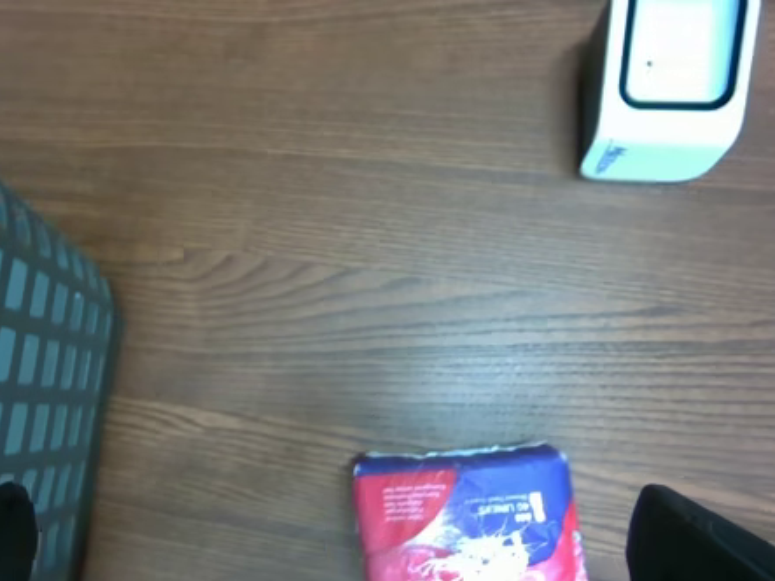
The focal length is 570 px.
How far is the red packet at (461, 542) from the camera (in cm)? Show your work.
Real size ≈ 13.1 cm
Edges: (363, 548), (579, 535)
Size in pixels = √((579 − 363)² + (548 − 535)²) = 216 px
Distance = focal length × real size / size in pixels = 570 × 13.1 / 216 = 34.6 cm
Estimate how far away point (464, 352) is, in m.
0.420
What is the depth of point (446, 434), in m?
0.410
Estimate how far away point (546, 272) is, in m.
0.425
